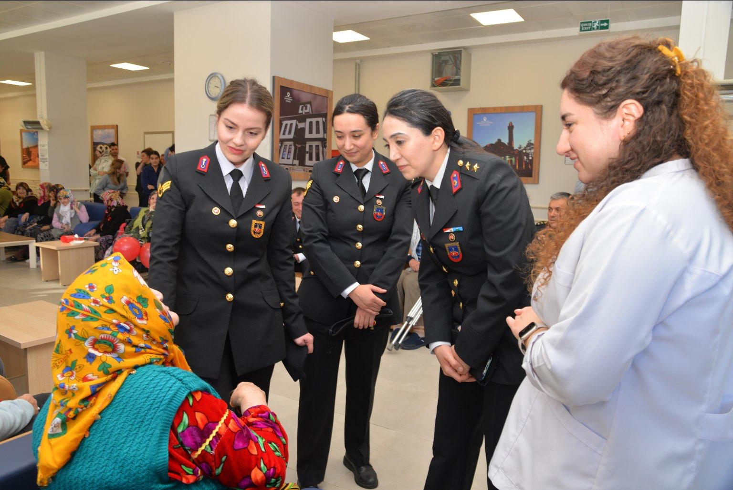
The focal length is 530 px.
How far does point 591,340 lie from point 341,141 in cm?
155

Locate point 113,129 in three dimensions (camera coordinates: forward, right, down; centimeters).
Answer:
(1334, -635, -290)

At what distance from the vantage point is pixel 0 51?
9.52 m

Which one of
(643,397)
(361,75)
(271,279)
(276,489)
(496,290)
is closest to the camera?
(643,397)

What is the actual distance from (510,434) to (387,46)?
8.27 m

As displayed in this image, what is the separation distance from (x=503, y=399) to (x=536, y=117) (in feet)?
23.2

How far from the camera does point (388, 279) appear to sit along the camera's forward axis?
2.21 m

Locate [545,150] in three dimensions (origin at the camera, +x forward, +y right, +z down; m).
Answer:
(8.00, 2.70, -1.42)

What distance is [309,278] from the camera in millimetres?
2338

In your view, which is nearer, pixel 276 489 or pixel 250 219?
pixel 276 489

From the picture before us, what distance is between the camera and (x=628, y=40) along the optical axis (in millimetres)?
1019

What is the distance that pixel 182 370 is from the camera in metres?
1.14

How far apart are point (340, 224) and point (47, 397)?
1.37 metres

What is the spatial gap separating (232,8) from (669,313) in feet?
20.8

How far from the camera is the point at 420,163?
5.70ft

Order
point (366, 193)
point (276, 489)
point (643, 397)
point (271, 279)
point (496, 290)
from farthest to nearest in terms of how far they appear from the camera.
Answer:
1. point (366, 193)
2. point (271, 279)
3. point (496, 290)
4. point (276, 489)
5. point (643, 397)

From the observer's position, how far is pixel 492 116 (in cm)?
828

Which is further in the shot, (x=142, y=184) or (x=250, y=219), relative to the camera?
(x=142, y=184)

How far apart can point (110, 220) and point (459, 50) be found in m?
5.74

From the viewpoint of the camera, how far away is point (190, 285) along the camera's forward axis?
177 cm

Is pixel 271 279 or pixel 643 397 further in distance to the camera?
pixel 271 279

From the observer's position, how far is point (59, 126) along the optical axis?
9719 millimetres

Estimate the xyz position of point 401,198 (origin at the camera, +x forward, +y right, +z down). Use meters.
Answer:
(2.33, 0.15, -0.20)
